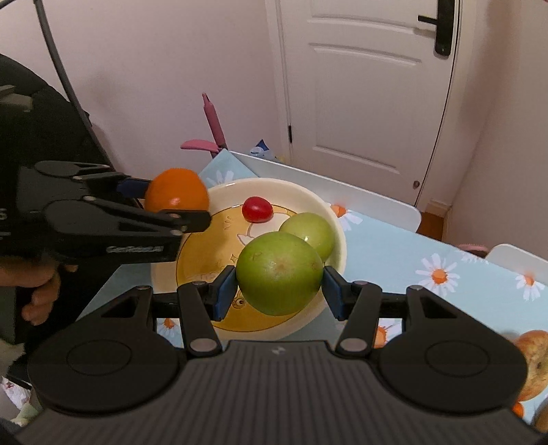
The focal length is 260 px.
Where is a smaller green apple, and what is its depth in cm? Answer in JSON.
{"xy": [311, 227], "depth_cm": 23.2}
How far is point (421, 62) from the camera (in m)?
0.761
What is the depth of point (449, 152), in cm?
94.5
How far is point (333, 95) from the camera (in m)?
1.090
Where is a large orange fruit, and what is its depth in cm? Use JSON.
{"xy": [179, 189], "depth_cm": 19.9}
